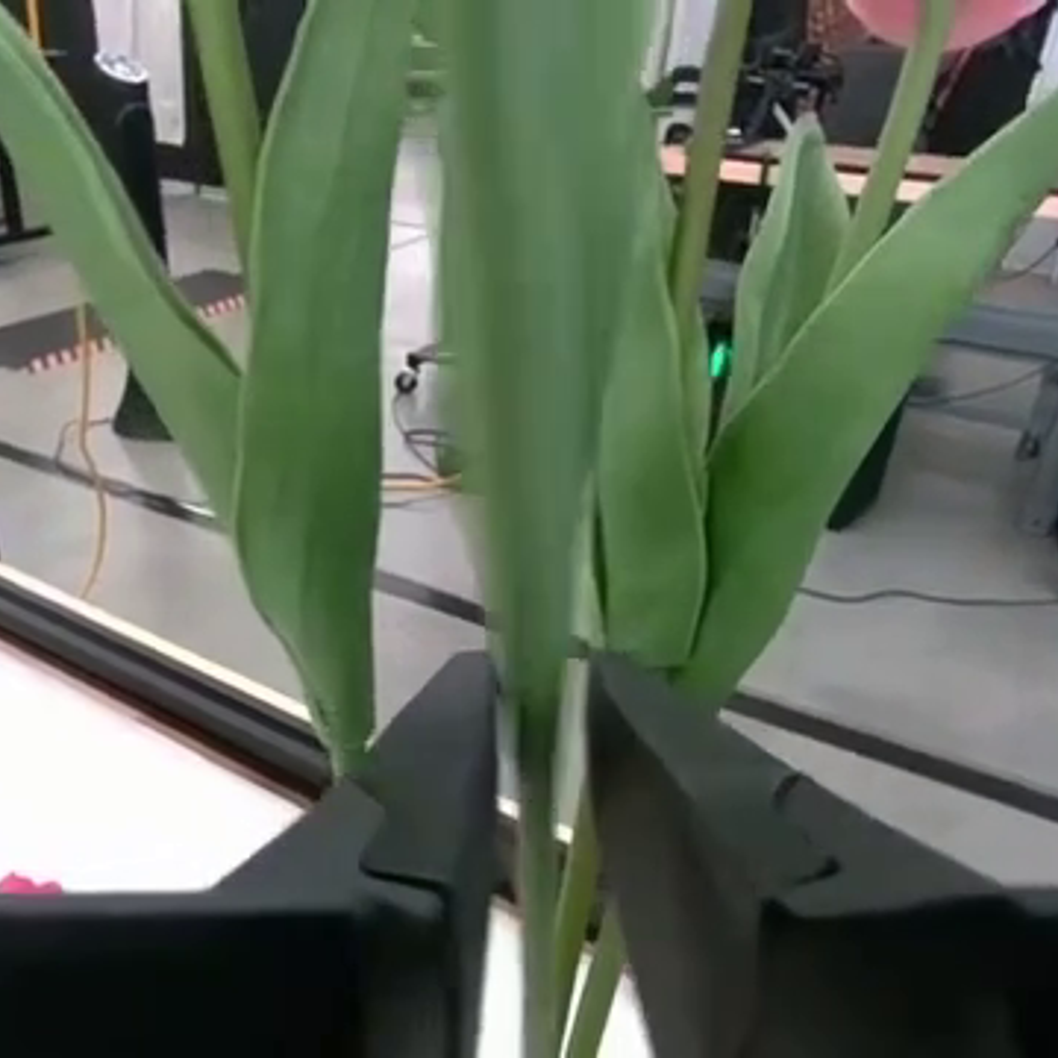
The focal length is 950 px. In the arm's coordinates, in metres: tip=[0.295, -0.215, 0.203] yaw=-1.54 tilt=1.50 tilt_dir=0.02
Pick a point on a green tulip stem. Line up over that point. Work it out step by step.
Green tulip stem: at (533, 721)
Going straight down, the gripper lands at: (542, 694)
Offset right in the image ≈ -0.001 m
Offset up in the image ≈ 0.001 m
Image right, in the arm's axes = (cos(yaw), sin(yaw)) = (cos(-1.54), sin(-1.54)) = (0.031, -1.000)
Image up, in the arm's axes = (-sin(yaw), cos(yaw)) = (1.000, 0.031)
Move = offset right × image right + offset up × image up = -0.001 × (0.031, -1.000) + 0.001 × (1.000, 0.031) = (0.001, 0.001) m
Target = tip + move = (0.295, -0.215) + (0.001, 0.001) = (0.296, -0.214) m
Distance to move = √(0.001² + 0.001²) = 0.001 m
Already lined up (within 0.02 m)? 0.001 < 0.02, so yes
